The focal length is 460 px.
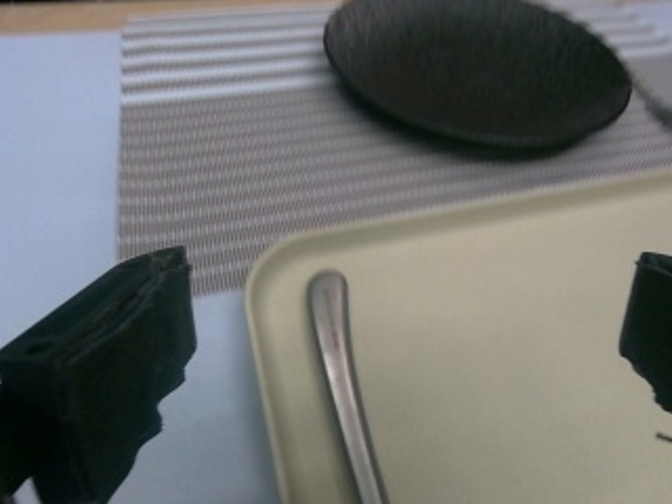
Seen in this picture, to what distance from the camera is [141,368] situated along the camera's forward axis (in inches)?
2.99

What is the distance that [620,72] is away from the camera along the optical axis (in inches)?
11.63

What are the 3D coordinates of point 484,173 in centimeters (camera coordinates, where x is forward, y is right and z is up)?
(26.0, 8.6, 4.6)

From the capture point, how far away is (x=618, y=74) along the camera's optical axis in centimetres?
29.5

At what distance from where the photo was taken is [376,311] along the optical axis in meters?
0.196

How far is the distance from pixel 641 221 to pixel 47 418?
0.273 m

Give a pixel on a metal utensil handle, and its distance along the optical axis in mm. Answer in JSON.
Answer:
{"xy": [341, 368], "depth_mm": 178}

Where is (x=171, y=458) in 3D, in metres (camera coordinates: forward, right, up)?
(0.161, -0.057, -0.072)

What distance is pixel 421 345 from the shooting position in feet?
0.614

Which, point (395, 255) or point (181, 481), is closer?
point (181, 481)

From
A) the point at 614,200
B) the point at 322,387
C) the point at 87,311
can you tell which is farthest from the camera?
the point at 614,200

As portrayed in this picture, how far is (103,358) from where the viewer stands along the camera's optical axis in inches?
2.64

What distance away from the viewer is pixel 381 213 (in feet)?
0.776

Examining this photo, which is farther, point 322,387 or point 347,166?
point 347,166

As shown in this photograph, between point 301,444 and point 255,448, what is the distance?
1.7 centimetres

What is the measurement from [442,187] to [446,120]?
0.150 ft

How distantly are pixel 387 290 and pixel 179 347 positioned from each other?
0.414ft

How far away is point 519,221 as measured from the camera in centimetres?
23.2
